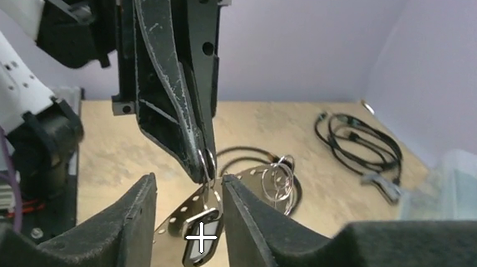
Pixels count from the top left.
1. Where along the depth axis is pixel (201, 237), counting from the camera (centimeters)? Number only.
19.7
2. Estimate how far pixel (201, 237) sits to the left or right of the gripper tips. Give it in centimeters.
0.6 right
